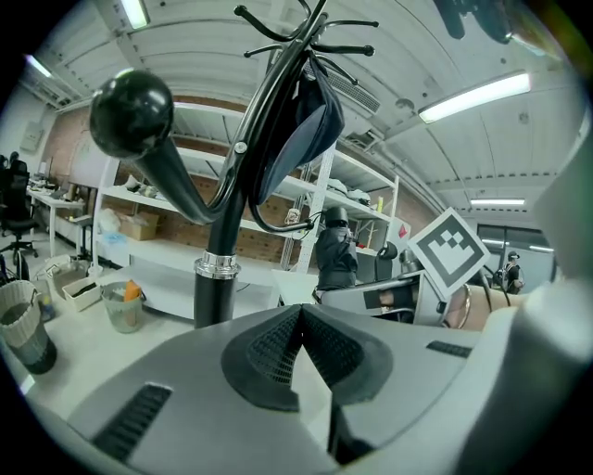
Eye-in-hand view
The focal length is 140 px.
Camera-to-umbrella at 308,139 range? Use cm. Number only. 14
What's the length of the vector from pixel 175,251 to the umbrella at 308,139? Use cm. Number only. 154
Estimate how far from the lens pixel 360,188 is. Use cm. Number only. 184
Give me the direct distance from pixel 360,188 to pixel 287,148. Use cm. Number only. 203
Say how far pixel 400,214 is from pixel 318,194. Use cm. Number only. 226
